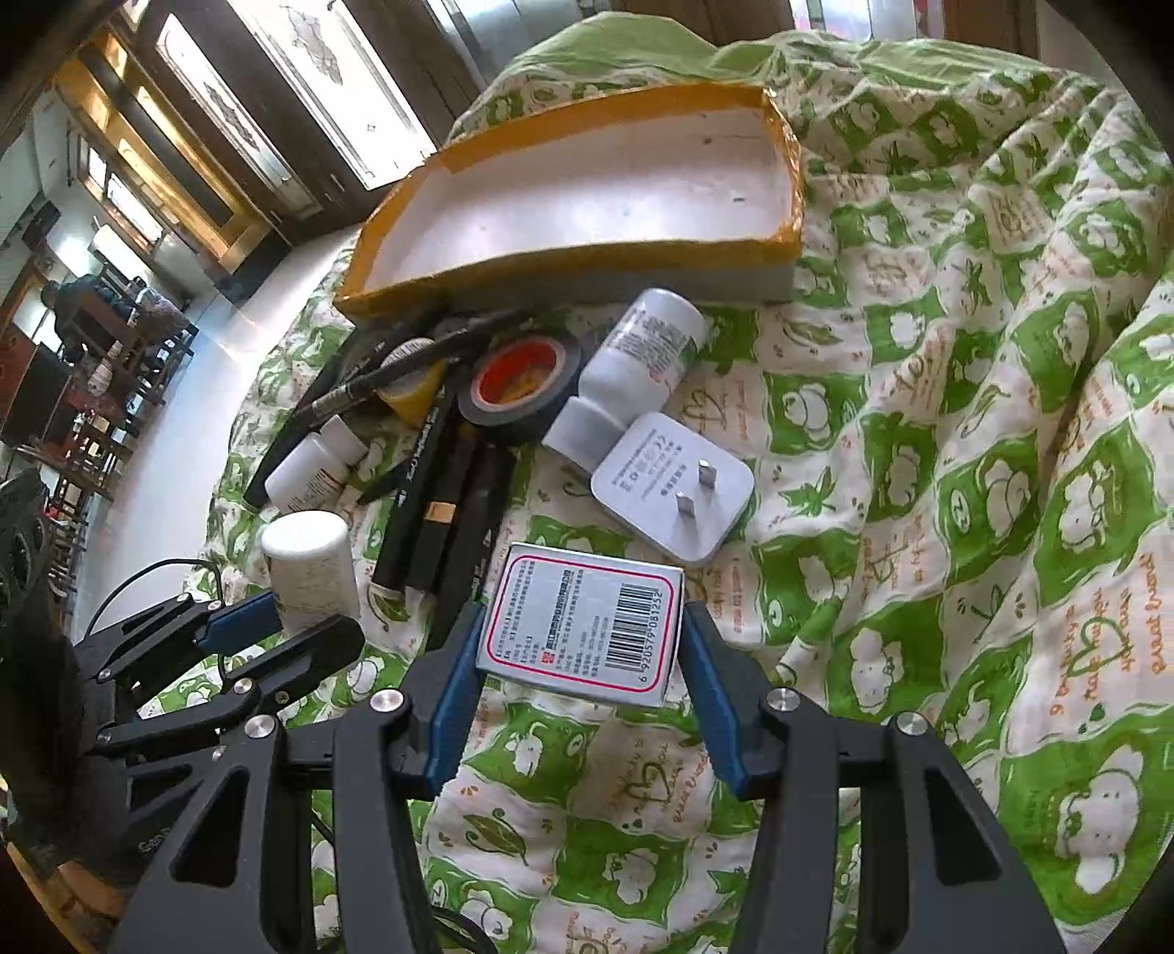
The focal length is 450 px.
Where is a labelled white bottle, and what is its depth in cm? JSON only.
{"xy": [650, 349], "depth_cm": 16.0}
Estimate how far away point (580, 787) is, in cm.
12.9
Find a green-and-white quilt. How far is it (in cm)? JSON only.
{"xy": [952, 422], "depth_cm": 12.6}
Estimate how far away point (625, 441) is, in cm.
16.1
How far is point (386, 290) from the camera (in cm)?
23.3
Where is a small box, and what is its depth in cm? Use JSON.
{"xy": [572, 624], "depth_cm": 10.1}
